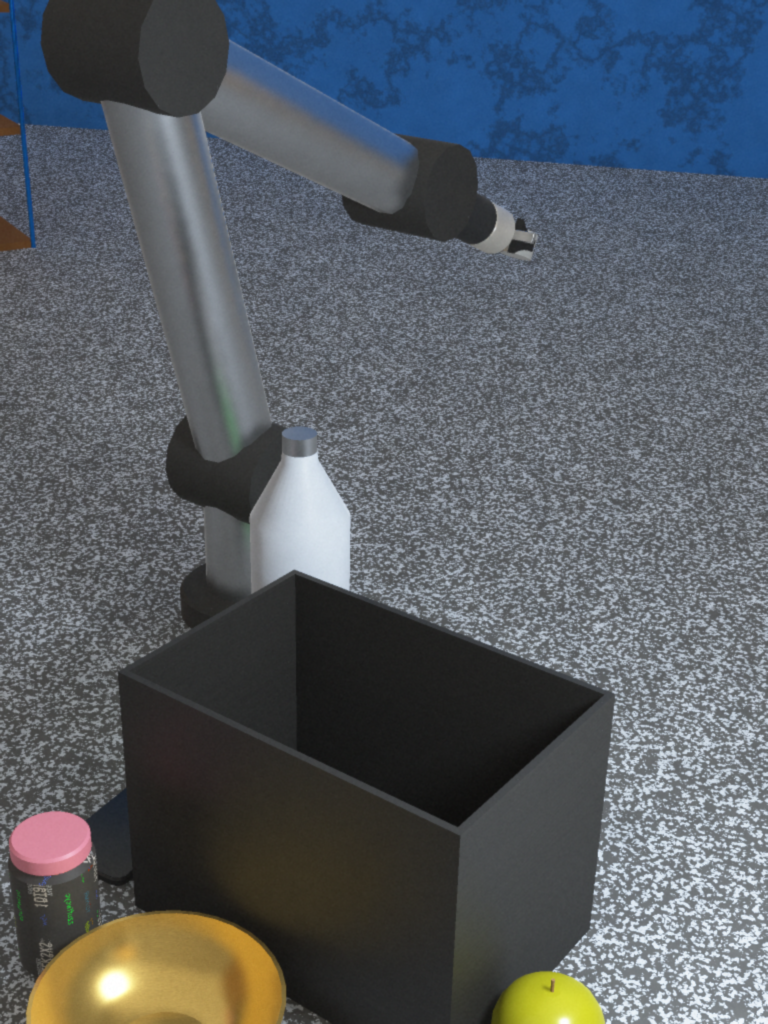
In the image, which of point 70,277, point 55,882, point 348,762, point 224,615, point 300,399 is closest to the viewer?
point 55,882

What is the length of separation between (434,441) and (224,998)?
107.5 cm

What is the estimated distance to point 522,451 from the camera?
76.76 inches

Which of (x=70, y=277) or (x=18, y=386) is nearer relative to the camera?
(x=18, y=386)

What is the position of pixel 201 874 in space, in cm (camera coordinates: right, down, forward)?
(-13.6, 27.0, 104.9)

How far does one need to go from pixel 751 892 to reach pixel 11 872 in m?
0.586

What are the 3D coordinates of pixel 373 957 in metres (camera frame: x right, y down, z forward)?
(-0.007, 0.304, 0.959)

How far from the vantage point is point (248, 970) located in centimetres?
101.6

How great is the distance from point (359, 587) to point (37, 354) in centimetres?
91.7

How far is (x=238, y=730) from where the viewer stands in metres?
0.962

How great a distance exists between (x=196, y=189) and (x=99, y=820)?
0.554 meters

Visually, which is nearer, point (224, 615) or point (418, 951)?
point (418, 951)

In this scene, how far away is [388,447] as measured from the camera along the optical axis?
1953mm

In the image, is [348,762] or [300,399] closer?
[348,762]

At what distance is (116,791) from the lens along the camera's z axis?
125.2 cm

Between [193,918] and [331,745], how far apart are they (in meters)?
0.220

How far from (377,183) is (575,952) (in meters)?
0.807

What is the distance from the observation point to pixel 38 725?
4.396 feet

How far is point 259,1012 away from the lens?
990 millimetres

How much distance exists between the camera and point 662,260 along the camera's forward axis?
2826mm

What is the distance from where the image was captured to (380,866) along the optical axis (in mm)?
921

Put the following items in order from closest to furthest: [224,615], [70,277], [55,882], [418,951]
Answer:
[418,951]
[55,882]
[224,615]
[70,277]

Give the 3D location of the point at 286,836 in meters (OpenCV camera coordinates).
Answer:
(-0.067, 0.224, 0.971)
